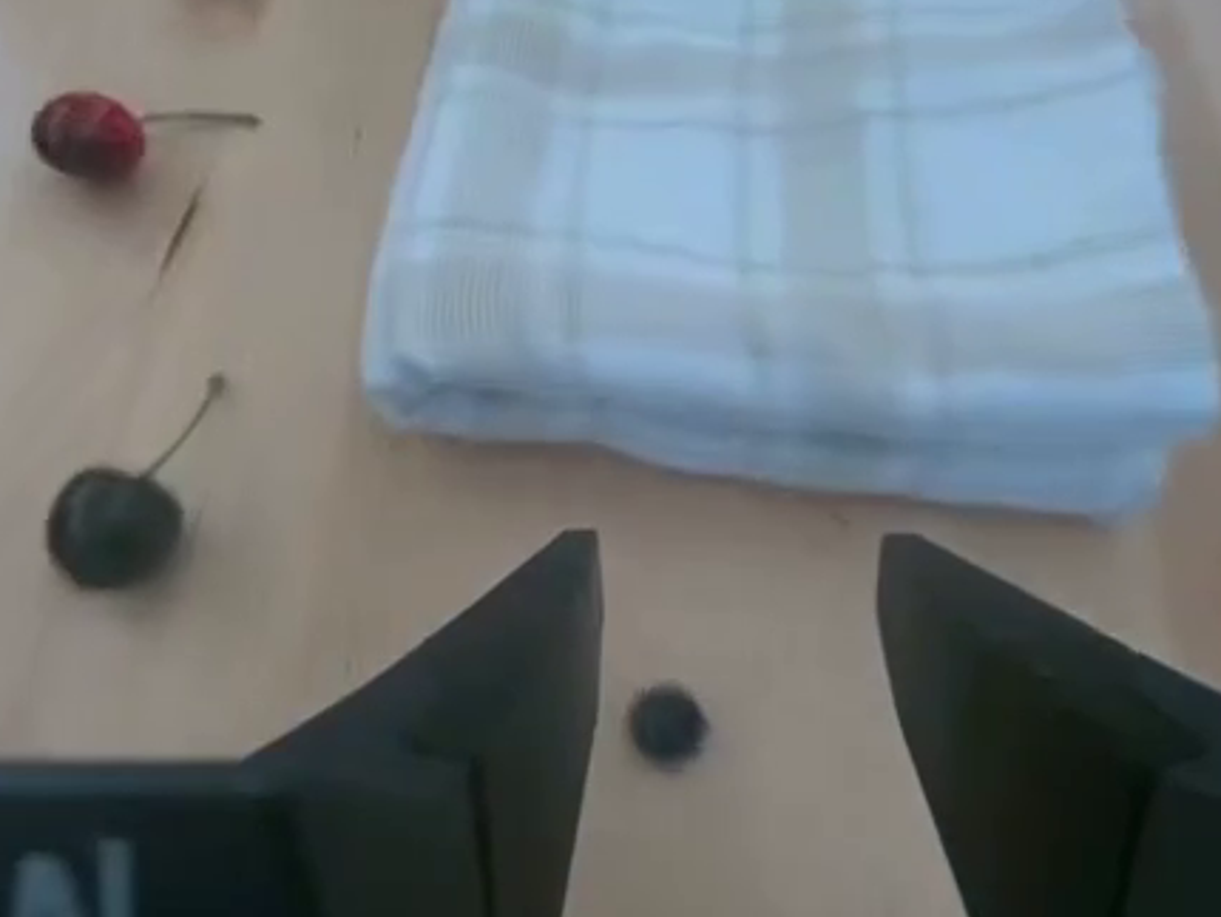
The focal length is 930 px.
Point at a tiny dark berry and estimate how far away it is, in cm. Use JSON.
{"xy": [668, 725], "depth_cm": 18.1}
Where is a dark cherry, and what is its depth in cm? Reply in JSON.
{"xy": [115, 529], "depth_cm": 17.5}
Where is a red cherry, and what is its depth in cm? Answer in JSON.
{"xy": [86, 129], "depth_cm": 21.9}
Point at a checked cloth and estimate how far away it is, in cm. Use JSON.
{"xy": [796, 200], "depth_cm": 19.9}
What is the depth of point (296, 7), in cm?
26.6
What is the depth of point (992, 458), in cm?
18.9
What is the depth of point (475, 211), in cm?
19.3
